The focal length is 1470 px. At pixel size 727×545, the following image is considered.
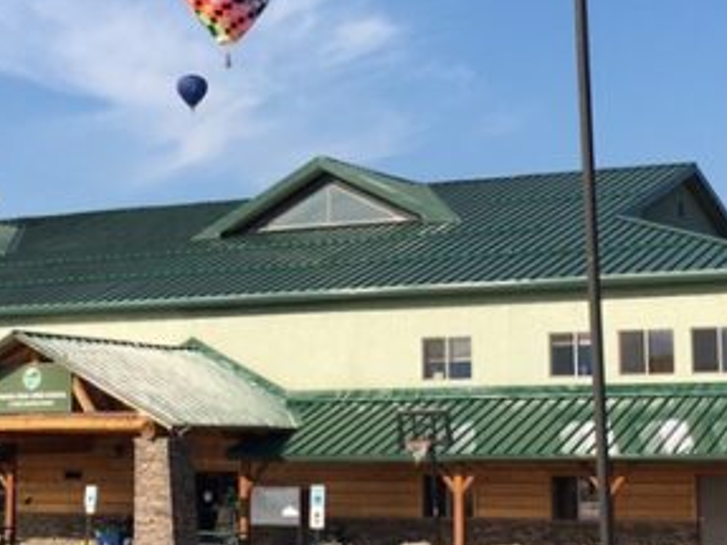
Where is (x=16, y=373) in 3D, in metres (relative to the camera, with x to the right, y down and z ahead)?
(-9.18, 2.68, 38.43)

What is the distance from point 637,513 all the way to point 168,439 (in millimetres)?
12460

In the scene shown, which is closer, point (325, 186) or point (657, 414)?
point (657, 414)

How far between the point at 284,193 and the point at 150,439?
15.9 m

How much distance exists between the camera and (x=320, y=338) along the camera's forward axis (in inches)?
1739

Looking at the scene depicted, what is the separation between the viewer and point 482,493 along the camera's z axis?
40531 mm

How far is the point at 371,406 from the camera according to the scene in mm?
42410

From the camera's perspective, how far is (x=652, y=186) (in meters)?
48.6

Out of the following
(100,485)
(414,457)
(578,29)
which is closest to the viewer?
(578,29)

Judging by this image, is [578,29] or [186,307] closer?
[578,29]

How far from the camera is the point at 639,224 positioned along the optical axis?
143ft

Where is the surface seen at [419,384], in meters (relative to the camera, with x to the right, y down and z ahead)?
(1.61, 3.25, 42.81)

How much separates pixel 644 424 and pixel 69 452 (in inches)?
719

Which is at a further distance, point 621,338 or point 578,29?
point 621,338

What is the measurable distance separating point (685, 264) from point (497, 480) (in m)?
7.69

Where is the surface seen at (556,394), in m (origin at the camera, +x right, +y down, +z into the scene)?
(5.28, 3.36, 40.74)

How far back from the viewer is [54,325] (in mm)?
47672

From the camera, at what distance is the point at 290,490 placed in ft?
133

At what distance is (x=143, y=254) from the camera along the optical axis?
53.0 m

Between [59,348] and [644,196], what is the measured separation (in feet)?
64.9

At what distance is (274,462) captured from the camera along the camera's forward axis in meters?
41.6

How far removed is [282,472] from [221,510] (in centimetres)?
273

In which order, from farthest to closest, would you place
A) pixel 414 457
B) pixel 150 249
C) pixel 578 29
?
1. pixel 150 249
2. pixel 414 457
3. pixel 578 29
